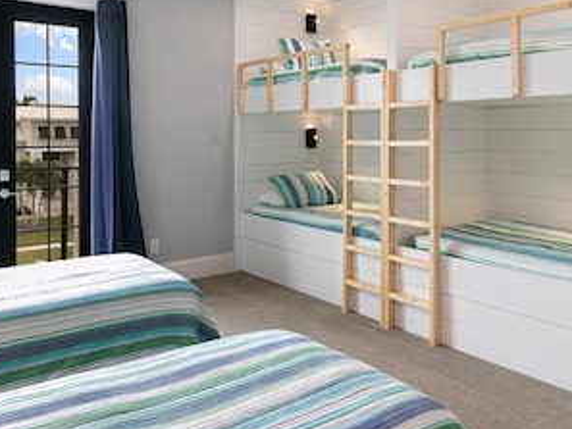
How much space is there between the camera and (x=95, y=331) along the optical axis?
259 centimetres

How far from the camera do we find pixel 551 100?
3475 millimetres

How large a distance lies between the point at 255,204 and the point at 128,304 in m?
2.87

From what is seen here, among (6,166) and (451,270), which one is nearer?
(451,270)

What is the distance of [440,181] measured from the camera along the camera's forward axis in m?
3.75

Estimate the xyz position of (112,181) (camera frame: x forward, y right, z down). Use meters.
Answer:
(4.56, -1.37, -0.28)

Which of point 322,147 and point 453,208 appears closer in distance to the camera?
point 453,208

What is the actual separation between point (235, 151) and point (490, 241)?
2.67 meters

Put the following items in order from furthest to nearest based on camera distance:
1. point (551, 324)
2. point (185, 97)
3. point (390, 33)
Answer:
point (185, 97)
point (390, 33)
point (551, 324)

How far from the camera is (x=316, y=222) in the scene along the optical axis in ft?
15.2

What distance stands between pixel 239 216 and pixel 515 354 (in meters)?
2.92

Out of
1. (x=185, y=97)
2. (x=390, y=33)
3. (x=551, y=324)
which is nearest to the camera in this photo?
(x=551, y=324)

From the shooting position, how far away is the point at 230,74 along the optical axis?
524 centimetres

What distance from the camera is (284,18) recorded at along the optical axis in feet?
18.1

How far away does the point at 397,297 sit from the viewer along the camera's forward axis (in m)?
3.78

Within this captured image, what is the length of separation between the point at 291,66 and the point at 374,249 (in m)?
1.91

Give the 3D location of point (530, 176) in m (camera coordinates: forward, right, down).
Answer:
(4.22, 1.87, -0.30)

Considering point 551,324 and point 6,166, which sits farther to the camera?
point 6,166

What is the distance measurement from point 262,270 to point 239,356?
3.41 meters

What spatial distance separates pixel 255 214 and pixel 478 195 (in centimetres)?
200

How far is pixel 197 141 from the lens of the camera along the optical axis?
5.16 metres

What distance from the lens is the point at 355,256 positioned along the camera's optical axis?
13.8 feet

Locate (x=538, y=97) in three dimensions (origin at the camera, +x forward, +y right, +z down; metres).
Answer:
(2.93, 1.36, -0.64)
